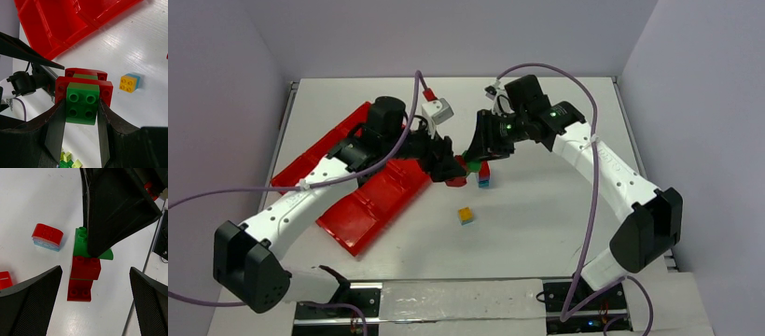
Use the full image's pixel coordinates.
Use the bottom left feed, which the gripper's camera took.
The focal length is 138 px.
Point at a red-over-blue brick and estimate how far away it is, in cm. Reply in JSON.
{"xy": [47, 236], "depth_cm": 29.4}
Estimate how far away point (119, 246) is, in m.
0.435
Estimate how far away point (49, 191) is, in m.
0.399
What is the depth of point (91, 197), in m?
0.105
